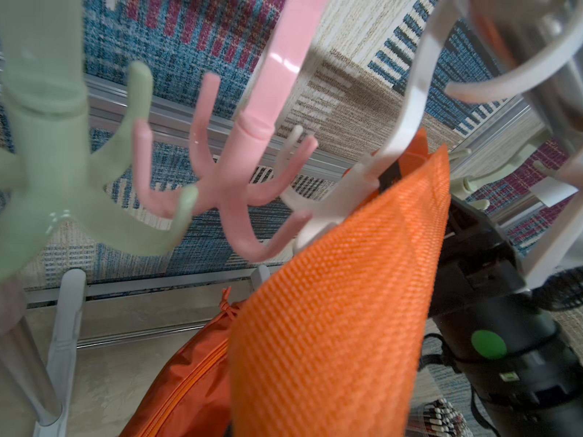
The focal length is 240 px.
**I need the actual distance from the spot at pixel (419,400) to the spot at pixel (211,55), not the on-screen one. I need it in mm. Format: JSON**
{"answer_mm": 805}

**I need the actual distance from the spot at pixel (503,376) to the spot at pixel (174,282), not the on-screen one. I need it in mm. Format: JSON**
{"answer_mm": 544}

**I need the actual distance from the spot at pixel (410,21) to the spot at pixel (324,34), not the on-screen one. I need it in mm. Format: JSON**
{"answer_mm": 114}

